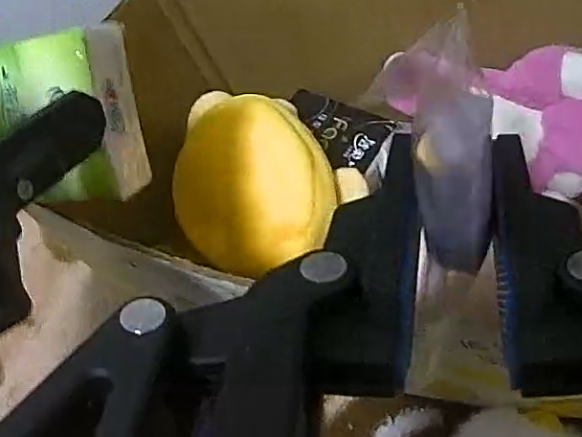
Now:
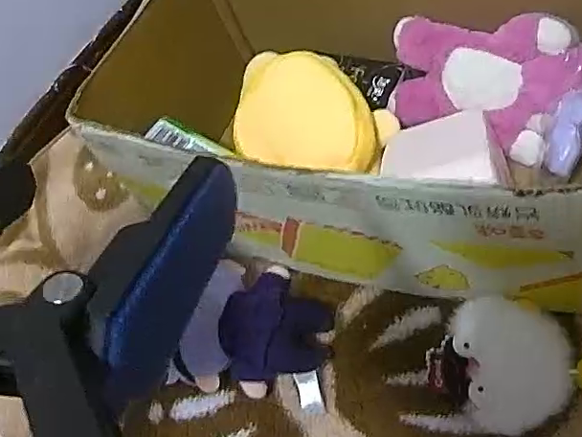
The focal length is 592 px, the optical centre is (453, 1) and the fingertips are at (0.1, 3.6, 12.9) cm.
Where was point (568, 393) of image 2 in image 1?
out of view
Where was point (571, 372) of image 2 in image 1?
out of view
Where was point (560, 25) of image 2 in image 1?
out of view
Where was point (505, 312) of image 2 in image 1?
[519, 433]
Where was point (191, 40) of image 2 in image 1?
[151, 72]
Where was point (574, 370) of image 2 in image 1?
out of view
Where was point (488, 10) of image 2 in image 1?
[500, 42]
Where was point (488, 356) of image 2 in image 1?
out of view
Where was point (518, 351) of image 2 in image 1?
out of view
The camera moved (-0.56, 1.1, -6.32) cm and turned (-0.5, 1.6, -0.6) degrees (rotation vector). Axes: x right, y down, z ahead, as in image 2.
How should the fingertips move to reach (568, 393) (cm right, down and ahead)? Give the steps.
Match in image 1: out of view, so can't triangulate
Depth by eye: about 19.4 cm
Right of the camera: about 4.5 cm
Down from the camera: about 15.5 cm
From the fingertips = (right, down, depth) - fingertips = (4.5, 15.5, 19.4) - (0.1, 3.6, 12.9) = (4.4, 11.9, 6.5) cm
If I closed now, would that point be between the fingertips? no
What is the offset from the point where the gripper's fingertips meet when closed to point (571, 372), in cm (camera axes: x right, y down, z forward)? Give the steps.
Match in image 1: out of view, so can't triangulate
Depth by eye: about 20.0 cm
Right of the camera: about 4.7 cm
Down from the camera: about 14.8 cm
From the fingertips = (right, down, depth) - fingertips = (4.7, 14.8, 20.0) - (0.1, 3.6, 12.9) = (4.6, 11.2, 7.1) cm
If I closed now, would that point be between the fingertips? no
